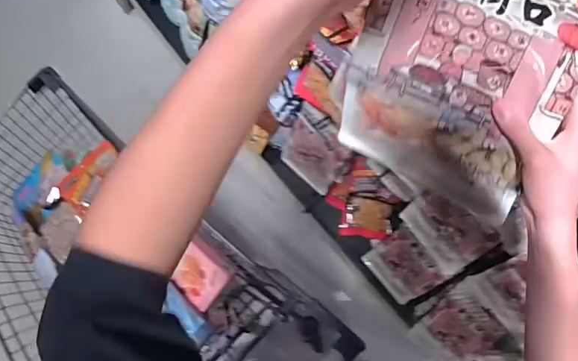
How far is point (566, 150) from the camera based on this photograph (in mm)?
306

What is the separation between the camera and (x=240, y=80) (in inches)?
8.92

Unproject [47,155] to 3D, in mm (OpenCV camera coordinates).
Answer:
(-601, -75, 1017)

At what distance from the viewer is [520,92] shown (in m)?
0.310

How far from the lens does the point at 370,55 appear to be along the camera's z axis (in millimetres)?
367

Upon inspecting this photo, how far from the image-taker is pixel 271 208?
1.469 meters

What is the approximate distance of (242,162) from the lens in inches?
57.71

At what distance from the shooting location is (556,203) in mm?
314

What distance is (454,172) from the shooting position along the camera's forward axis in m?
0.380

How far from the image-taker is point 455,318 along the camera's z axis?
0.994m
